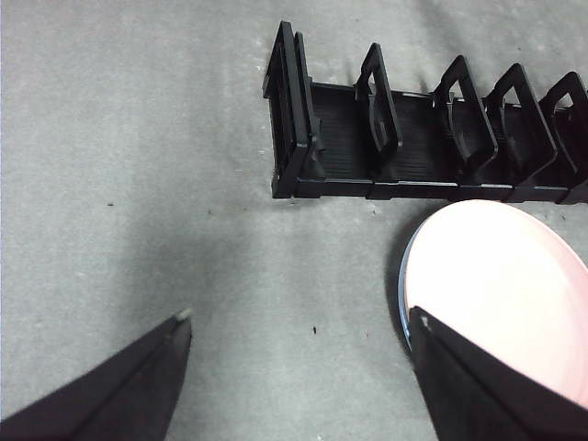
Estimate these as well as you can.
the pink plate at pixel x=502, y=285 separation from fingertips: 308 millimeters
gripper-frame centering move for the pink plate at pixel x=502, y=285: 178 millimeters right, 113 millimeters down
